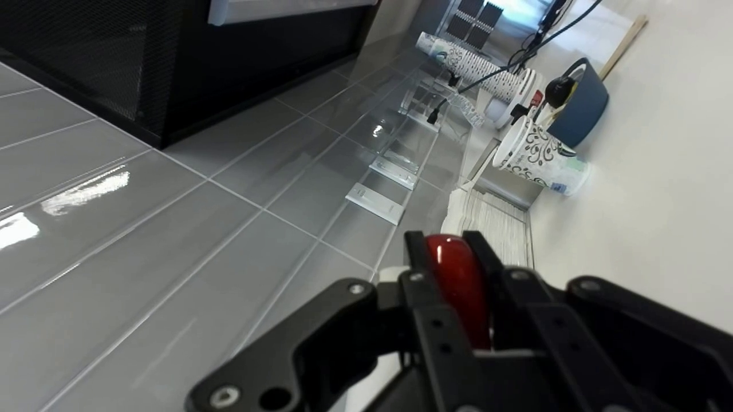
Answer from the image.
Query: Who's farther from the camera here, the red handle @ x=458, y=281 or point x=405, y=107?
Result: point x=405, y=107
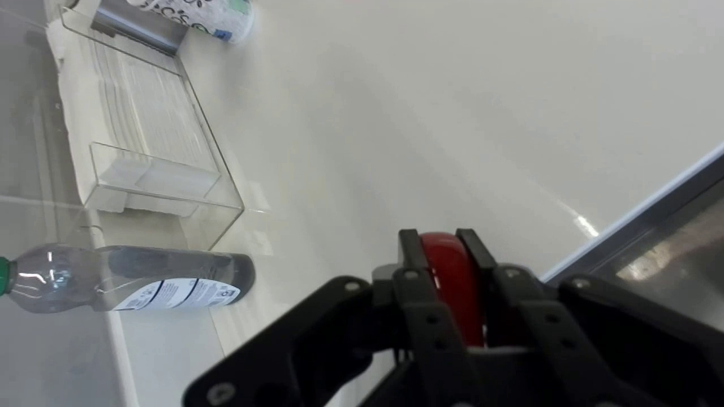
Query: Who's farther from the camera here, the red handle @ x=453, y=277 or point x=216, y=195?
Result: point x=216, y=195
